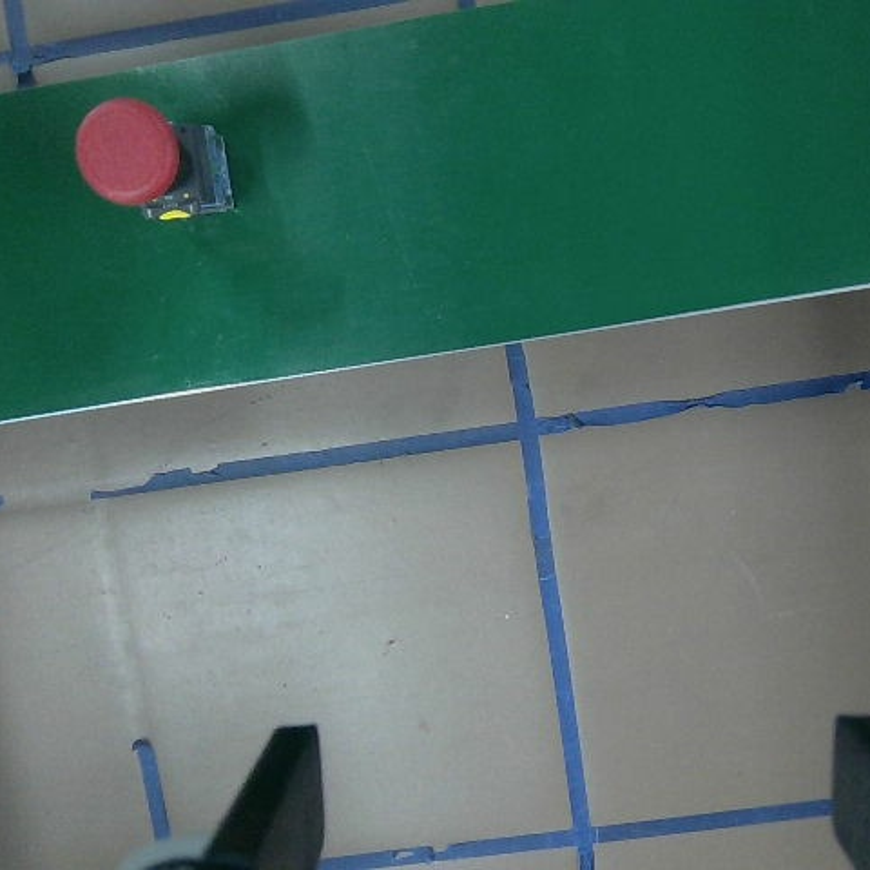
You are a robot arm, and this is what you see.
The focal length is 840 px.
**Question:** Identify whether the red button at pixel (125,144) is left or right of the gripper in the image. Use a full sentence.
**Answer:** Relative to my fingers, the red button at pixel (125,144) is on my left.

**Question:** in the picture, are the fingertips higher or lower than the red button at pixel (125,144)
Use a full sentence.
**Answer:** The fingertips are lower in the picture.

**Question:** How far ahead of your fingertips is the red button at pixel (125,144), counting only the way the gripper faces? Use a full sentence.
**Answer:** In the gripper's forward direction, the gap from the tips to the red button at pixel (125,144) measures 198 mm.

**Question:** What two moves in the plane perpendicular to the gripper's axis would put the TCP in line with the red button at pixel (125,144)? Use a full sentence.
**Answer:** The alignment correction needed for the red button at pixel (125,144) in the gripper frame is 168 mm left and 155 mm up.

